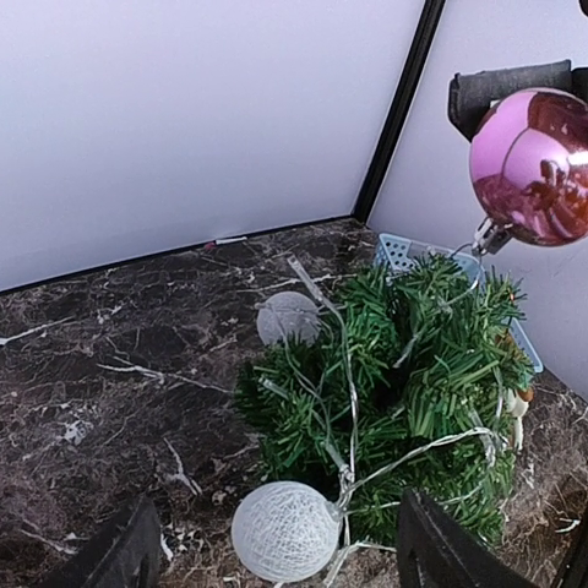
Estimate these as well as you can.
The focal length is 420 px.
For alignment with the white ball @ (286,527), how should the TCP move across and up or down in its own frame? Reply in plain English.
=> You'd go 0.5 centimetres right and 7.0 centimetres down.
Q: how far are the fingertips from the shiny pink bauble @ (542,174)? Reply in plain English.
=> About 10.9 centimetres.
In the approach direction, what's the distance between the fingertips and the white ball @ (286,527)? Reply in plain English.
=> 4.6 centimetres from the fingertips.
